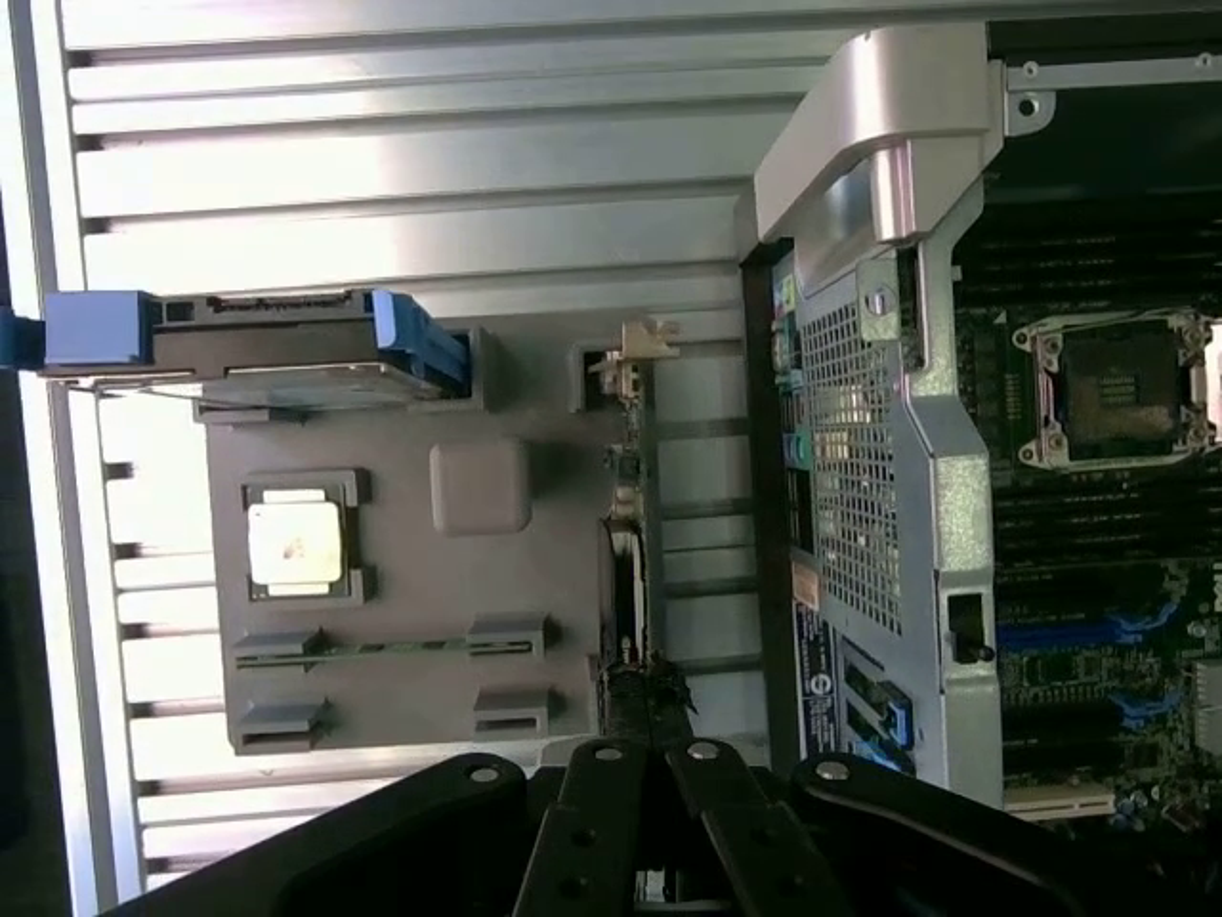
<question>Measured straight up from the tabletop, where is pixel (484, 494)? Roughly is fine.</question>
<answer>around 14 cm</answer>
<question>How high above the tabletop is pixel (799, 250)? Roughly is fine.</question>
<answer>around 5 cm</answer>
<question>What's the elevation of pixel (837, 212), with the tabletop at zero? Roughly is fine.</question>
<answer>around 5 cm</answer>
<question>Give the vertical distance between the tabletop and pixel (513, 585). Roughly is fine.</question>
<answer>around 0 cm</answer>
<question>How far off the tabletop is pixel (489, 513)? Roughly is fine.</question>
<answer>around 14 cm</answer>
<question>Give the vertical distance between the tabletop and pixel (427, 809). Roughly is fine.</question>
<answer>around 27 cm</answer>
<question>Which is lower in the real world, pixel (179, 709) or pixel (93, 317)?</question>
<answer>pixel (179, 709)</answer>
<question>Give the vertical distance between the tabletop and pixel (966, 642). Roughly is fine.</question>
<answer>around 16 cm</answer>
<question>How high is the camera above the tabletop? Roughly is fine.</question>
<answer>around 37 cm</answer>
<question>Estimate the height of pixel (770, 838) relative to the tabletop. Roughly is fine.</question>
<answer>around 28 cm</answer>
